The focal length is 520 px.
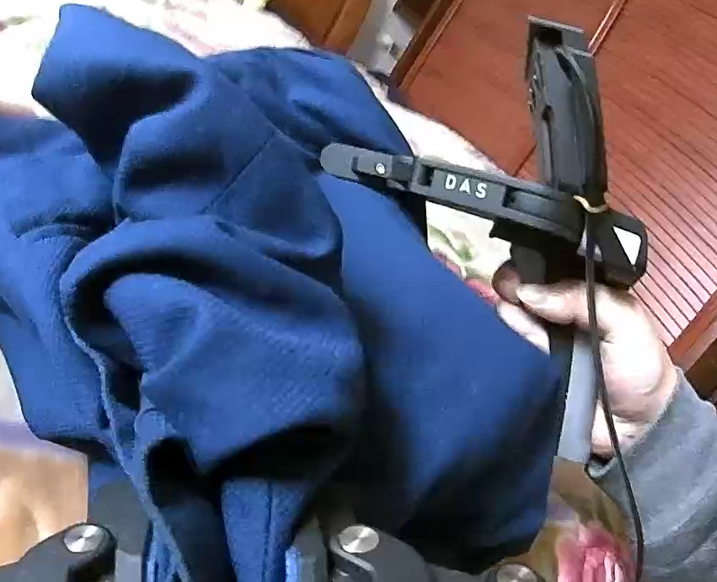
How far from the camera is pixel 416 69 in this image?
180.6cm

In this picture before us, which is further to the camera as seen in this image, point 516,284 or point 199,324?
point 516,284

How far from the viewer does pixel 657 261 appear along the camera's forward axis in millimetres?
1075

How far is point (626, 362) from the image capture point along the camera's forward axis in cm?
23.3

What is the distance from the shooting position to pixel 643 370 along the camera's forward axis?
0.230 metres

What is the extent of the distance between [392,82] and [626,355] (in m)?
1.793

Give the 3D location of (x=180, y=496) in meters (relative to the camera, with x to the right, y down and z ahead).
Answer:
(-0.029, 0.035, 0.080)

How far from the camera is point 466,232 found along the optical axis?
0.796m

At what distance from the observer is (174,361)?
82 millimetres

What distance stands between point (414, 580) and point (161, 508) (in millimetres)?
42

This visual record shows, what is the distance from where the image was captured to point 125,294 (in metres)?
0.084

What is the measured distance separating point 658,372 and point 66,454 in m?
0.267

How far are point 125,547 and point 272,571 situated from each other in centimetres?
2.5

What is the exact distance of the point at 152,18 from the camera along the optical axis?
91.2 centimetres

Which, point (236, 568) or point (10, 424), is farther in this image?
point (10, 424)

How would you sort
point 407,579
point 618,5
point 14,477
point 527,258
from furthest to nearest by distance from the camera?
point 618,5, point 527,258, point 14,477, point 407,579

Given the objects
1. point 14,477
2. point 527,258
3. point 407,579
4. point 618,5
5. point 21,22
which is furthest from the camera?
point 618,5

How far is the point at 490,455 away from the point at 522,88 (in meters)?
1.513

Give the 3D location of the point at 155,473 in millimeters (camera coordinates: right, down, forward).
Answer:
(-33, 31, 79)

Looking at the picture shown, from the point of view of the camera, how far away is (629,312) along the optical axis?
0.770ft

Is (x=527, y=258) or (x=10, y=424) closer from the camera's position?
(x=10, y=424)

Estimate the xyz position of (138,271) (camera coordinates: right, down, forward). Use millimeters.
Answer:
(-39, -4, 88)

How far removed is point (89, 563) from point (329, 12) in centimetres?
212.3
